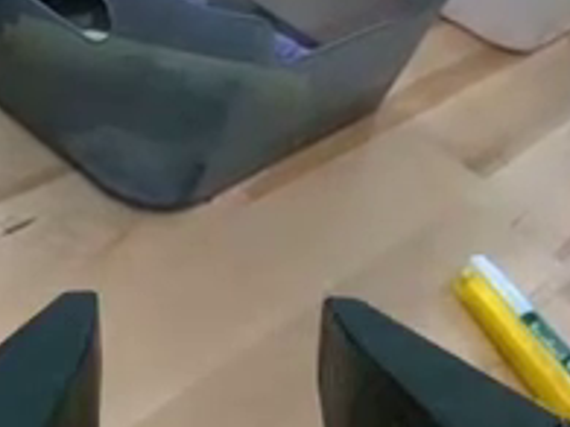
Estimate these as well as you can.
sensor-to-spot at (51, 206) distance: 310 mm
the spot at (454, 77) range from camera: 498 mm
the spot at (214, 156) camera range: 324 mm
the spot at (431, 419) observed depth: 80 mm
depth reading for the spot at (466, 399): 83 mm
